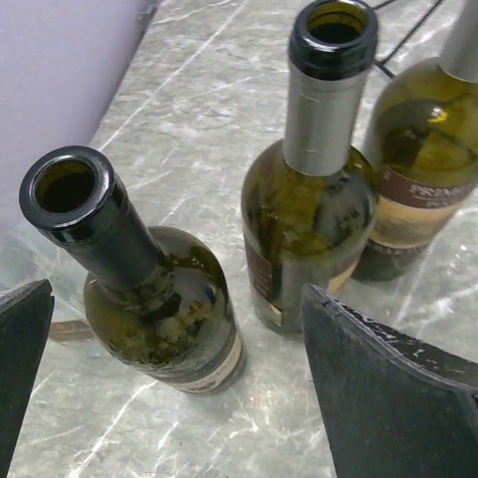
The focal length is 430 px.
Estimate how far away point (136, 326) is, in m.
0.193
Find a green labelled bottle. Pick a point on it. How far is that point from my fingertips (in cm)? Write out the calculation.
Where the fingertips would meet: pixel (175, 292), depth ≈ 14.9 cm
Green labelled bottle: pixel (307, 193), depth ≈ 20.1 cm
Ahead = object depth - fingertip depth = 20.1 - 14.9 = 5.2 cm
Right of the fingertips ≈ 5.9 cm
Down from the fingertips ≈ -4.0 cm
Total distance = √(ahead² + right² + down²) = √(5.2² + 5.9² + (-4.0)²) = 8.8 cm
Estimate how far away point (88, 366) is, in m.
0.400
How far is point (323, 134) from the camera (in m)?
0.167
